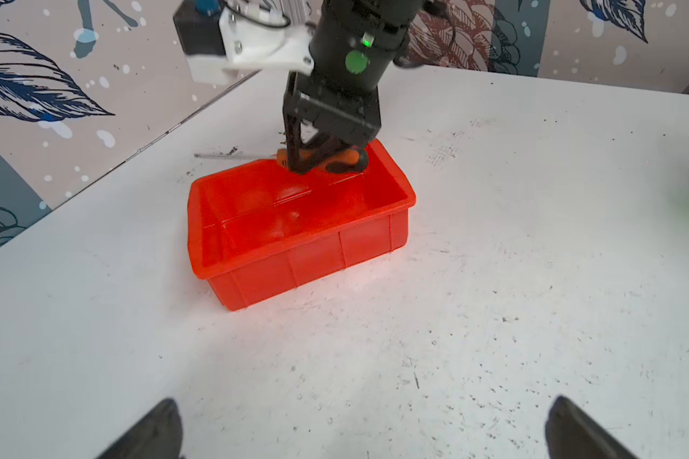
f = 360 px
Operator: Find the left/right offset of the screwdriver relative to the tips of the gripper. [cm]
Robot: Left: 0.8 cm
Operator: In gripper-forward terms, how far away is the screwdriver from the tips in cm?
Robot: 20.0 cm
